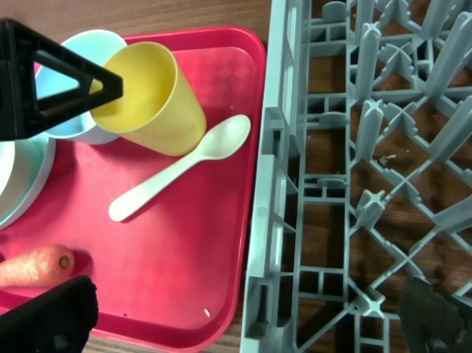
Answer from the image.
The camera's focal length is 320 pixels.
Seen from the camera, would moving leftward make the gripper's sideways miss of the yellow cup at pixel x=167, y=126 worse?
No
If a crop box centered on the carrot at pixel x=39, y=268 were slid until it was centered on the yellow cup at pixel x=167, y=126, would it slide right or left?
Right
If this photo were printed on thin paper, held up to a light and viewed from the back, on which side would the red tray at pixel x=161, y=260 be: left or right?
Right
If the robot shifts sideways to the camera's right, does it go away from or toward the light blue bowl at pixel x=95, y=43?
Away from
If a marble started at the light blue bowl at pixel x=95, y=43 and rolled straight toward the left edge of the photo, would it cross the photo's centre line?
No
